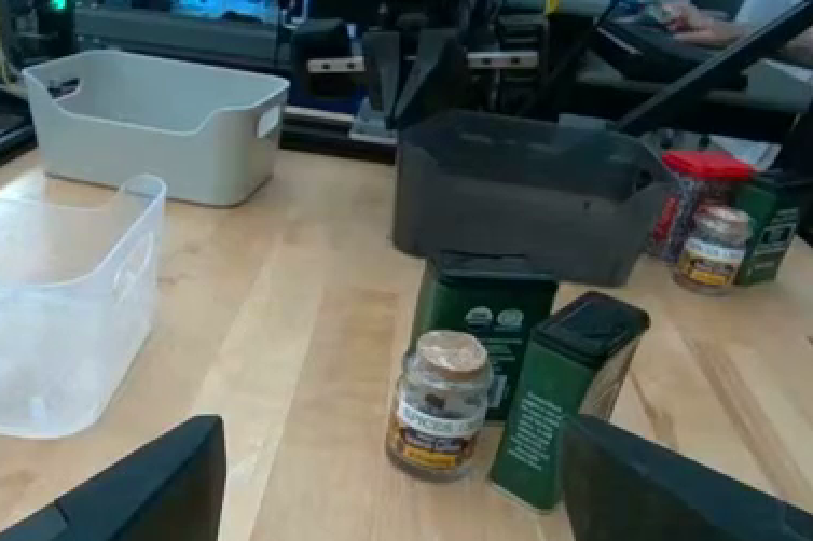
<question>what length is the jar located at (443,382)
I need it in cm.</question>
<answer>Probably 6.5 cm.</answer>
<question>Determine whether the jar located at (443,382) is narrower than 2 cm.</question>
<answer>no</answer>
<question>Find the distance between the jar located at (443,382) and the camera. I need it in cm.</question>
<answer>About 29.3 cm.</answer>
